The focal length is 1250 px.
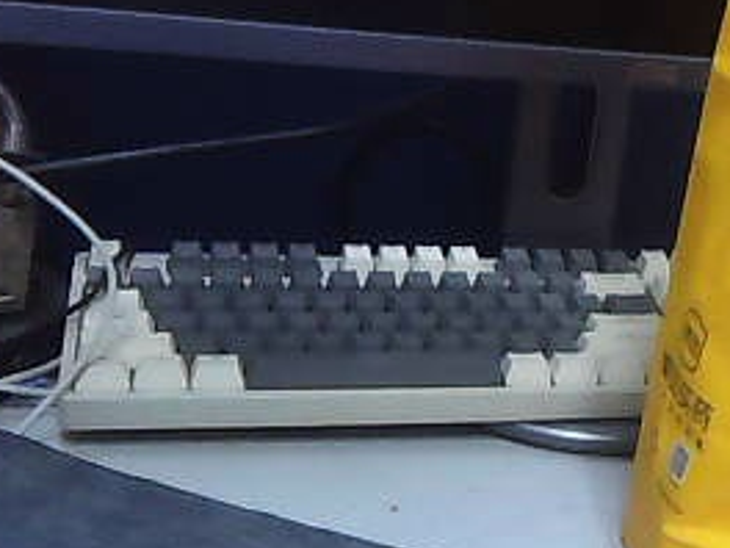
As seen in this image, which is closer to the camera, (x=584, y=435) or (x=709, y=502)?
(x=709, y=502)

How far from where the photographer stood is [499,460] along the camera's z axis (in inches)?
22.93

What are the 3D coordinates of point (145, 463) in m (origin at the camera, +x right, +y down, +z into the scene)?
(-0.096, 0.084, 0.566)

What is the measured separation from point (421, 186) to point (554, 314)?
125 millimetres

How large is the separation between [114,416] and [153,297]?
0.237ft

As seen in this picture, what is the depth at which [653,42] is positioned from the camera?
0.583 m

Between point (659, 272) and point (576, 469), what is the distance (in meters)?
0.157

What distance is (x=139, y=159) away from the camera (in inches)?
26.27

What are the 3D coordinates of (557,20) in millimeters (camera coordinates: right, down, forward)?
(86, -113, 573)

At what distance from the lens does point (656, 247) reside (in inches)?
29.42

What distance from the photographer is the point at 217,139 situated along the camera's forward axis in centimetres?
67.4

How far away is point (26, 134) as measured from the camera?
623 mm

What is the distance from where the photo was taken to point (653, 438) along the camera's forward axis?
46.8cm

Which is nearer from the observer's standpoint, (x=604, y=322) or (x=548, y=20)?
(x=548, y=20)

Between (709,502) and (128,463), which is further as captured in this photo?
(128,463)

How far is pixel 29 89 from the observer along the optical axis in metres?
0.649

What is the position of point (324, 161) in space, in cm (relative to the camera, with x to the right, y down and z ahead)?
(-2.1, -6.0, 70.3)

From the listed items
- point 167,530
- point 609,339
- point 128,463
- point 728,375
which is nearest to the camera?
point 728,375

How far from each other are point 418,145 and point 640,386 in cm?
19.7

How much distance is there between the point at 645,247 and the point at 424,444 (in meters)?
0.228

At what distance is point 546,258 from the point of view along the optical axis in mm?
687

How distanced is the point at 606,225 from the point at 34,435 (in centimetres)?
33.4

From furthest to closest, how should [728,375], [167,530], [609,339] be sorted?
[609,339], [167,530], [728,375]
